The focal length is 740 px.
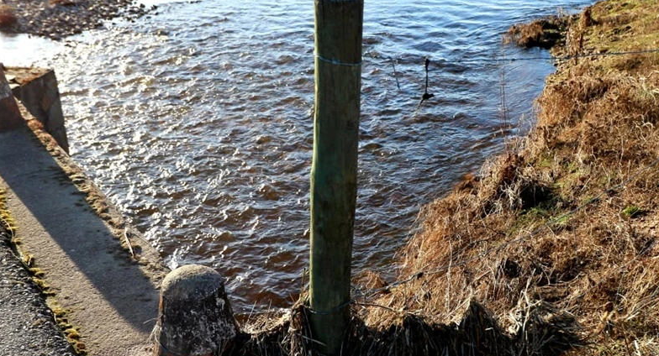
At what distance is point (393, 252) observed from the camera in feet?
22.5

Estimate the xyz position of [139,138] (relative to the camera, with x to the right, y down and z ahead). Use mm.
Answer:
(-2410, -495, 9498)

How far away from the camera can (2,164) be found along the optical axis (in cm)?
629

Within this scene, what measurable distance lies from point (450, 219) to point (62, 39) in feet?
31.2

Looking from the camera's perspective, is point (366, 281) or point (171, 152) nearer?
point (366, 281)

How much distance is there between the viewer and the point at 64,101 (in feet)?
35.2

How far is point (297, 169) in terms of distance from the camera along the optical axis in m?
8.67

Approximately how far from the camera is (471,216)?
6635 mm

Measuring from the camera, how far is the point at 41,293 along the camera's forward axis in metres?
4.60

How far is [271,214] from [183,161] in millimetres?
1720

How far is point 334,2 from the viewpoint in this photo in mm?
2792

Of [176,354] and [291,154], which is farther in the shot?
[291,154]

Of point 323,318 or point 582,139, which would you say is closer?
point 323,318

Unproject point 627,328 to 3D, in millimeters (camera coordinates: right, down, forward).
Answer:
(1785, 904, 4314)

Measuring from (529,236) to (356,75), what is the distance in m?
3.08

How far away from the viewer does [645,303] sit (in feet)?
14.3

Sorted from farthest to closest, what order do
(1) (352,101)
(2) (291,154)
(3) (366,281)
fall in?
1. (2) (291,154)
2. (3) (366,281)
3. (1) (352,101)

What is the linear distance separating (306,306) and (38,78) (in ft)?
19.1

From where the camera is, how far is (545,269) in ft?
16.8

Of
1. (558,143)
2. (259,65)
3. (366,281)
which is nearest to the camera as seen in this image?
(366,281)

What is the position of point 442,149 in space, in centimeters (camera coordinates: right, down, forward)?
(140, -35, 903)

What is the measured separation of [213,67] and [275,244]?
5.54 metres

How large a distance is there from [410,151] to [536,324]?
19.0 ft
